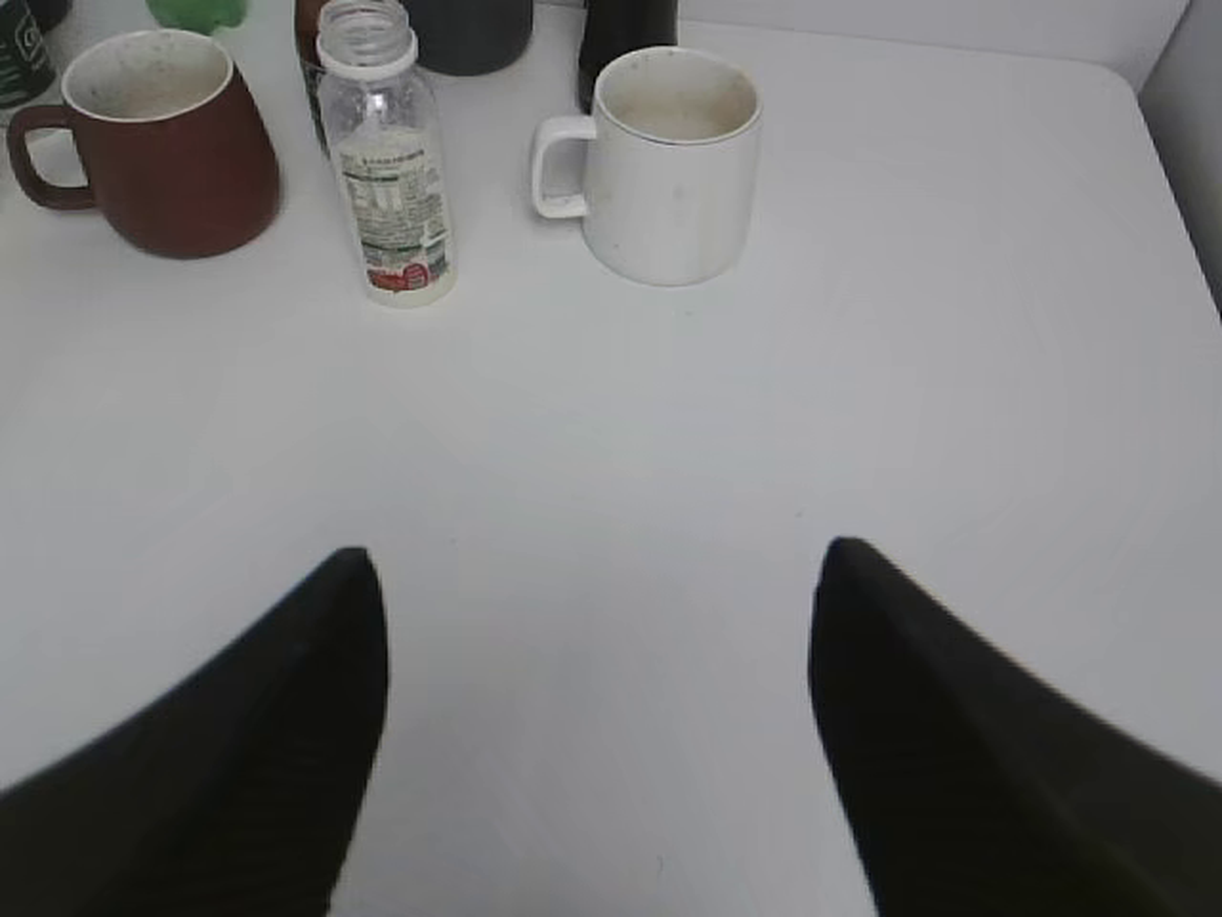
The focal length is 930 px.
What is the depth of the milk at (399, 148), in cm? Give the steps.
Real span ≈ 4.6 cm
Opposite edges: (330, 159), (437, 142)
Apparent span = √((437 - 330)² + (159 - 142)²) = 108 px
Depth = focal length × real span / apparent span = 930 × 4.6 / 108 = 39.6 cm
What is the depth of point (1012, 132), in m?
0.55
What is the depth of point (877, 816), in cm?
9.8
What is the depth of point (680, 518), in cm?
39.6
